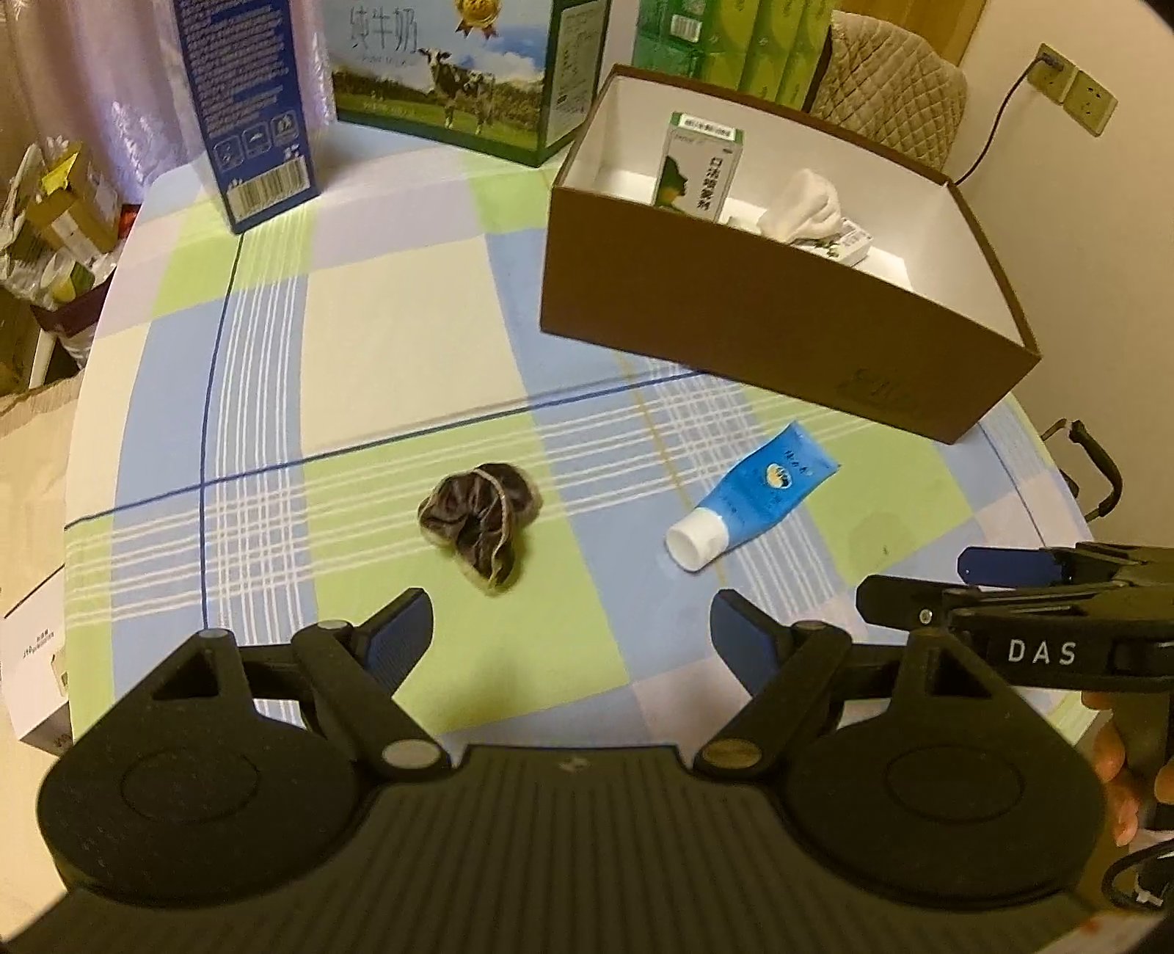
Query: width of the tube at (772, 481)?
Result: ~4.1 centimeters
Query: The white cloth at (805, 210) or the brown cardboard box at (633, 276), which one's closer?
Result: the brown cardboard box
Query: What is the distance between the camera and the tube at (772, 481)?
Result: ~32.3 centimeters
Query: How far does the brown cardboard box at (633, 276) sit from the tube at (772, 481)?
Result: ~15.1 centimeters
